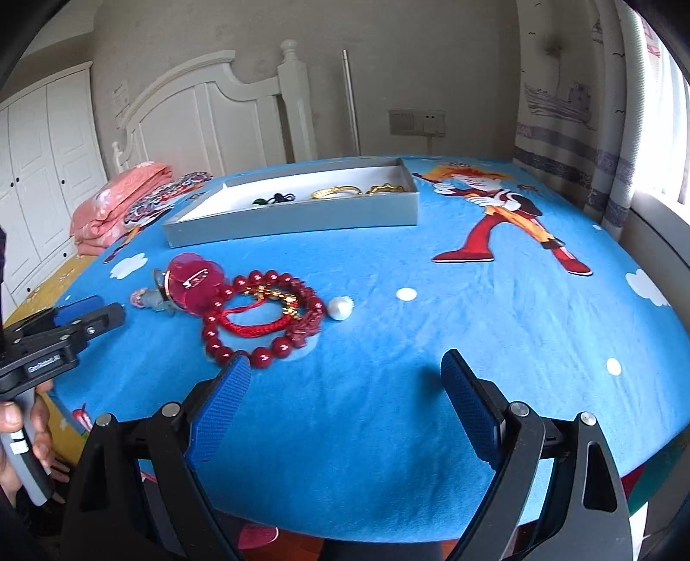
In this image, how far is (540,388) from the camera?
100 mm

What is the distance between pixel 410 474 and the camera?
8.4 cm

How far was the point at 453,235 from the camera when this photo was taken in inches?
8.84

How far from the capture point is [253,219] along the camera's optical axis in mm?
252

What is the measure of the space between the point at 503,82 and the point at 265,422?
94.5cm

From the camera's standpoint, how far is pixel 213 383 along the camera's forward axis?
0.281 feet

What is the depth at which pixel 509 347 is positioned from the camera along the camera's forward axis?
0.12 metres

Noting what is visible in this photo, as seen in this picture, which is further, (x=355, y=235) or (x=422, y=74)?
(x=422, y=74)

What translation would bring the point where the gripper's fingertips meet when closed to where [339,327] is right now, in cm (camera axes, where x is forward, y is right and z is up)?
(2.5, -0.5, 1.2)

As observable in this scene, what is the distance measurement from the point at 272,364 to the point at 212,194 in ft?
1.13

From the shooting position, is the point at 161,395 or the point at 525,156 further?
the point at 525,156

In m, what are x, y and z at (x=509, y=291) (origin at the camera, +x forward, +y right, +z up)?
(0.158, 0.112, -0.005)

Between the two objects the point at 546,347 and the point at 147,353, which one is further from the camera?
the point at 147,353

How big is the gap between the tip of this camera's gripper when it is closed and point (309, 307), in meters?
0.05

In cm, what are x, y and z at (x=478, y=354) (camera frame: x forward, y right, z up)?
(12.5, 6.9, -3.7)

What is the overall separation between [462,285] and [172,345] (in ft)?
0.68

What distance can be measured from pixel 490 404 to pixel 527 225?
23.9cm

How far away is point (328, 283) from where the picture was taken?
0.19 meters

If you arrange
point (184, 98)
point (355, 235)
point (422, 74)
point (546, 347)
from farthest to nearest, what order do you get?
1. point (184, 98)
2. point (422, 74)
3. point (355, 235)
4. point (546, 347)

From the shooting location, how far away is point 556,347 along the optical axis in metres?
0.12

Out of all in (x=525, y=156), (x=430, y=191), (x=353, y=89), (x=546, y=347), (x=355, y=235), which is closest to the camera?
(x=546, y=347)

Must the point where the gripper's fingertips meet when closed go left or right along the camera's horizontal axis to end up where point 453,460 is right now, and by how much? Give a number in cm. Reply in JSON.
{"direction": "right", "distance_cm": 4.2}

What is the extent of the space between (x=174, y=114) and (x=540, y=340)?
1.48 meters

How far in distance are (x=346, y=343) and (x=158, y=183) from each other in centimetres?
139.1

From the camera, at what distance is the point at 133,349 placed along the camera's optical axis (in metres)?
0.15

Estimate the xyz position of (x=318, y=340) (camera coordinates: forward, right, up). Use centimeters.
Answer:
(14.8, -1.6, -3.1)

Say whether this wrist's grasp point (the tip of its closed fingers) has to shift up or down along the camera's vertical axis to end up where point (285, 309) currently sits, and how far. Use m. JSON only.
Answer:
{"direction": "up", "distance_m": 0.022}
